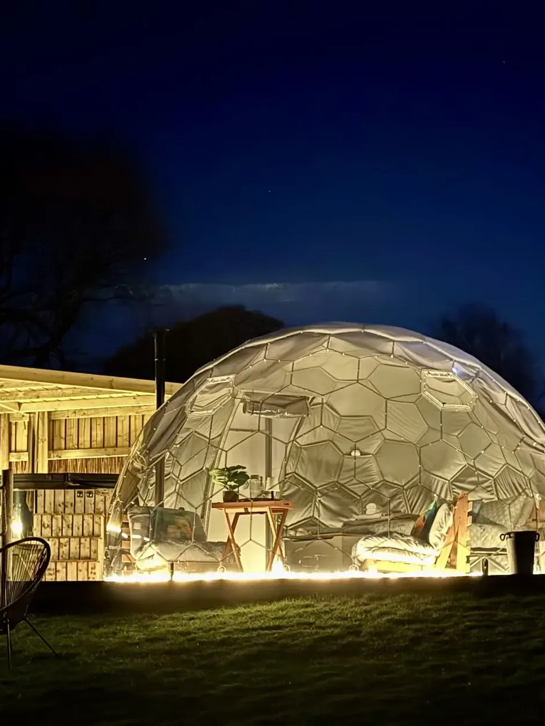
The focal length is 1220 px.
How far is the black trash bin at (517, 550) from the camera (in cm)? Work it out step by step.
Endpoints: (519, 531), (519, 575)
True size ≈ 35.1 cm
Size in the image = 575 - 531 = 44 px
Depth = focal length · true size / size in the image = 1220 · 35.1 / 44 = 973.2 cm
